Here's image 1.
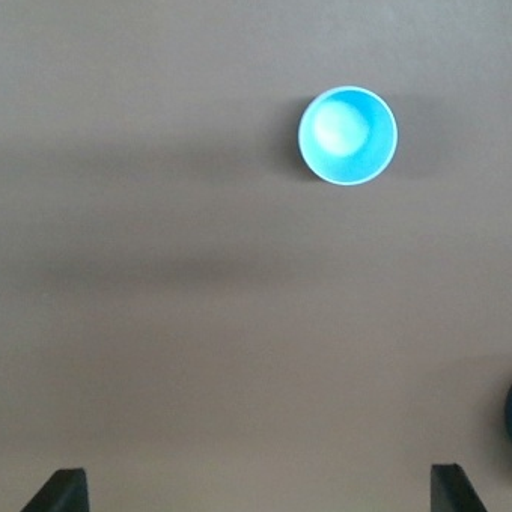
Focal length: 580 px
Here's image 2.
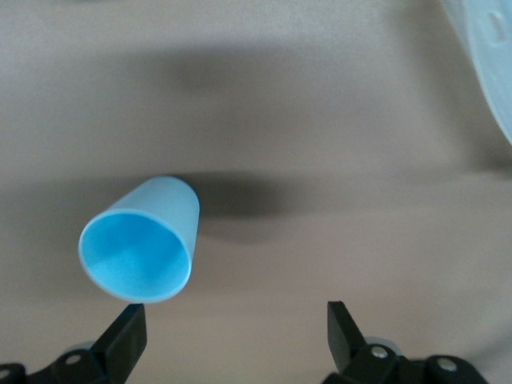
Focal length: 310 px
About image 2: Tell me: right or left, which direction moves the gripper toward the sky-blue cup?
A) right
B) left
B
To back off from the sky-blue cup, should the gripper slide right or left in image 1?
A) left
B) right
A
